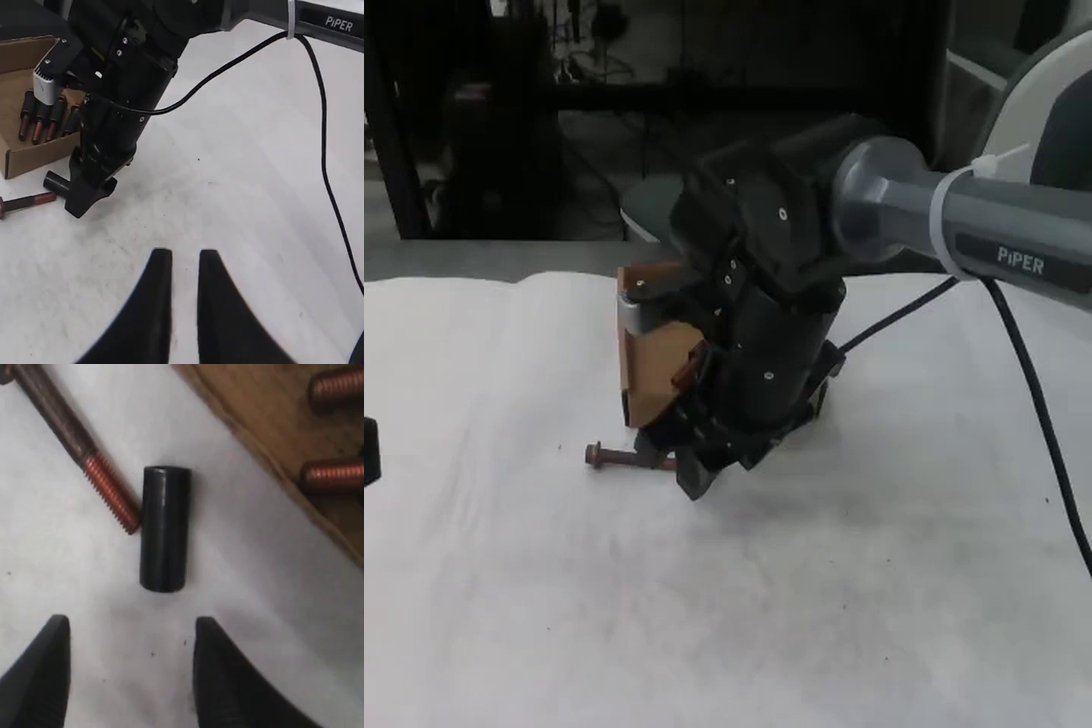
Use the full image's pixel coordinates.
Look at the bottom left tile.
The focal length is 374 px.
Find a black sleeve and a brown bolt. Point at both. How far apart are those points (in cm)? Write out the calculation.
Black sleeve: at (165, 526), depth ≈ 12.5 cm
Brown bolt: at (70, 440), depth ≈ 13.2 cm
Offset in the image plane ≈ 4.5 cm
Depth offset = 13.2 − 12.5 = 0.7 cm
Distance = √(offset in the image plane² + depth offset²) = √(4.5² + 0.7²) = 4.6 cm
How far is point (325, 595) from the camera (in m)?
0.136
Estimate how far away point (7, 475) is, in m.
0.147
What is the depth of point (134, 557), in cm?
14.6
